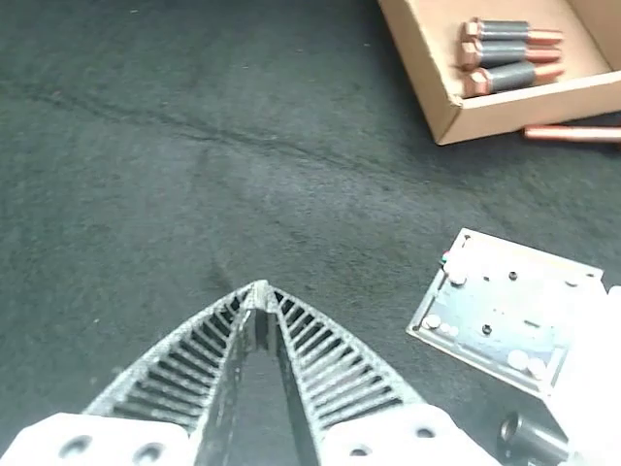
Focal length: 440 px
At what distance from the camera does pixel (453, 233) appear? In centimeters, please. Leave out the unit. 24.6
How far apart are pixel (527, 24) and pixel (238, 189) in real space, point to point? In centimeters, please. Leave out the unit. 20.6
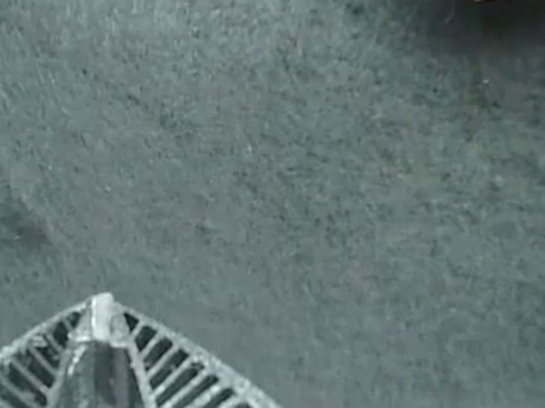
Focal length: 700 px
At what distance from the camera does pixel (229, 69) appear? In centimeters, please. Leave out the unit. 20.0
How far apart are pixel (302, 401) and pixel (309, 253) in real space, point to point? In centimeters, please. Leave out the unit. 3.8
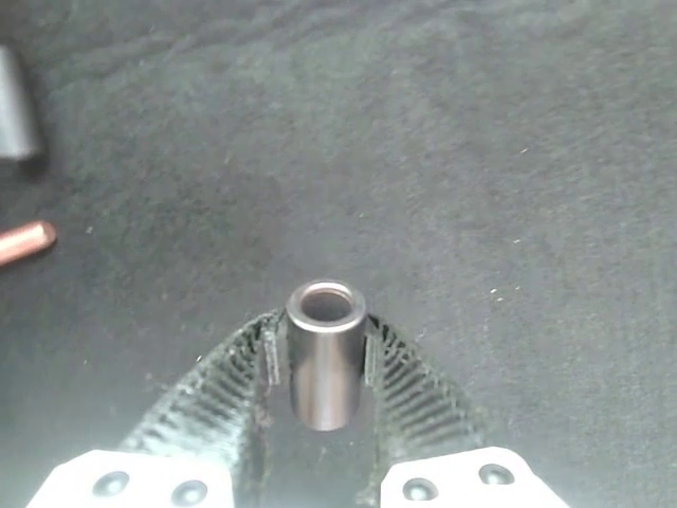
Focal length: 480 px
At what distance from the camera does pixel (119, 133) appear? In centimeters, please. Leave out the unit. 16.8
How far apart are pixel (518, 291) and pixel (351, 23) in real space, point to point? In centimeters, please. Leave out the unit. 10.9
